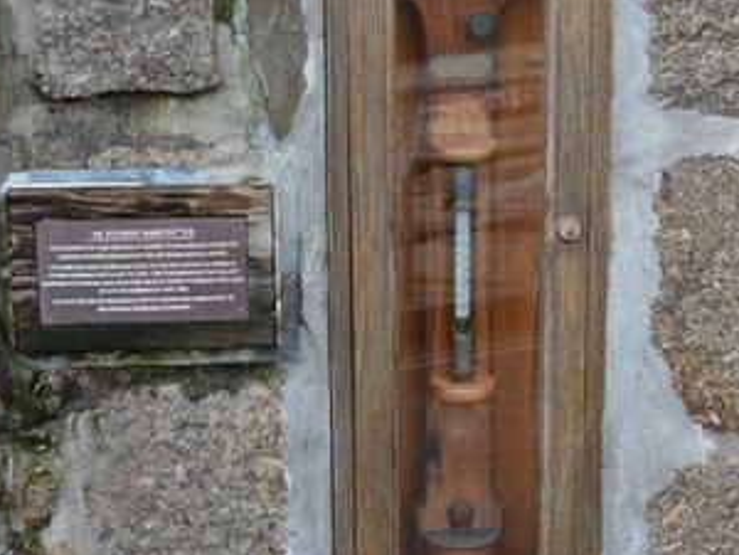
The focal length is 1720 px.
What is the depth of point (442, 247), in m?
1.808
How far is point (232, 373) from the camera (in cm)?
178.0
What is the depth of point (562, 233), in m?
1.777
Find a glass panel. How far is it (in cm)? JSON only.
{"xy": [466, 176], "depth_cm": 180.1}
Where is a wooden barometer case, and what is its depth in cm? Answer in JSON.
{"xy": [471, 166], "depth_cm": 180.0}
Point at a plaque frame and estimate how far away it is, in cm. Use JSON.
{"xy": [129, 208], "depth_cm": 172.2}
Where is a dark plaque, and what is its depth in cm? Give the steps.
Position in the image: (139, 265)
Edge pixels: (8, 260), (274, 270)
Span in the image = sqrt((274 - 8)^2 + (270 - 260)^2) = 266 px
Physical span: about 26.8 cm
Depth = focal length * physical span / span in the image = 1720 * 26.8 / 266 = 173.3 cm
